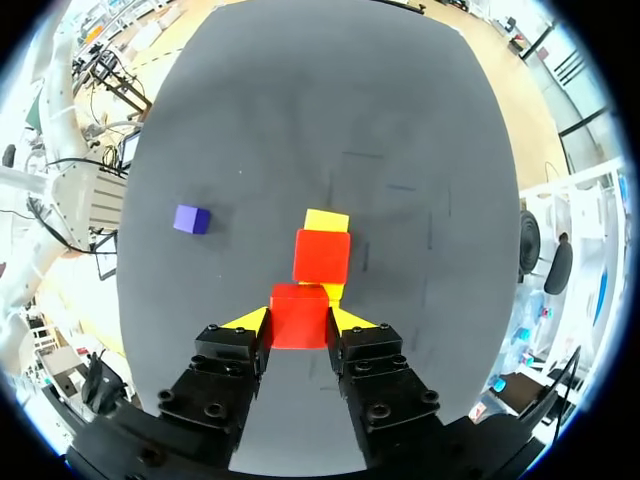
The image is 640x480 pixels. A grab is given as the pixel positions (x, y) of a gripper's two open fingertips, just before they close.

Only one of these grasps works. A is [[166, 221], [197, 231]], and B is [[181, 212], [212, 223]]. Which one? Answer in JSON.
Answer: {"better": "B", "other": "finger_hits_object"}

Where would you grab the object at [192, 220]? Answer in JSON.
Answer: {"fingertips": [[185, 204], [210, 234]]}

